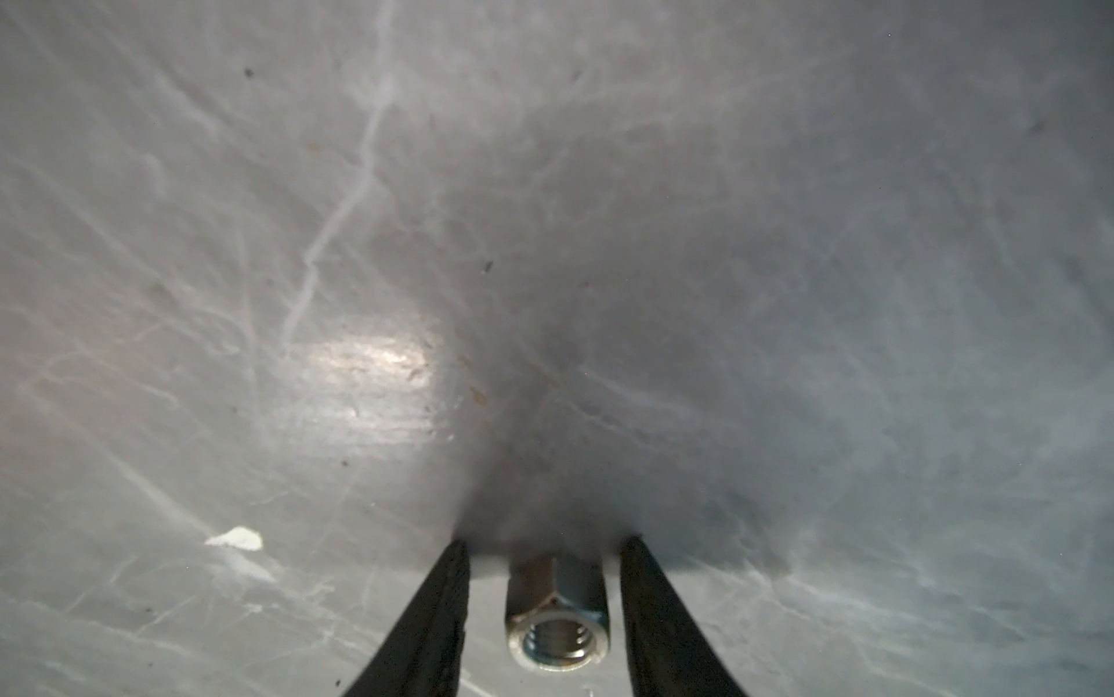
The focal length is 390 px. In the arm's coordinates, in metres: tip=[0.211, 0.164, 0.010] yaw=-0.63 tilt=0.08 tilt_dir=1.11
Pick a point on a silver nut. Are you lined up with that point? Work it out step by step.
Silver nut: at (559, 622)
Spot straight below the gripper: (548, 563)
Offset right in the picture: about 0.003 m
Offset up in the picture: about -0.009 m
Picture right, in the arm's axes = (cos(yaw), sin(yaw)) = (cos(-0.63), sin(-0.63)) = (0.808, -0.589)
Picture up, in the arm's axes = (-sin(yaw), cos(yaw)) = (0.589, 0.808)
Move = offset right * picture right + offset up * picture up = 0.003 * (0.808, -0.589) + (-0.009) * (0.589, 0.808) = (-0.003, -0.009) m
New position = tip + move = (0.211, 0.164) + (-0.003, -0.009) = (0.208, 0.155) m
Distance to move = sqrt((-0.003)^2 + (-0.009)^2) = 0.009 m
Lined up (within 0.02 m)? 0.009 < 0.02, so yes
